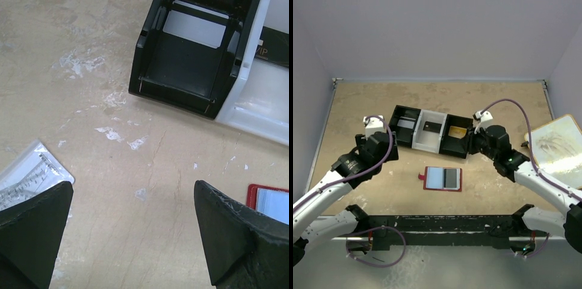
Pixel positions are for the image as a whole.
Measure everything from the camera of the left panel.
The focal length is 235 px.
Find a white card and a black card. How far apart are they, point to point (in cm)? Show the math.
White card: pixel (193, 27), depth ≈ 34.8 cm
Black card: pixel (283, 48), depth ≈ 34.2 cm
Offset across the image ≈ 13.7 cm
Depth offset = 34.8 - 34.2 = 0.6 cm
Straight-line distance = √(offset across the image² + depth offset²) = √(13.7² + 0.6²) = 13.7 cm
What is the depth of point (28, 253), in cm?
9.0
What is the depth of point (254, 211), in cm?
9.5
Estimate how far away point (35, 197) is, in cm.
11.0
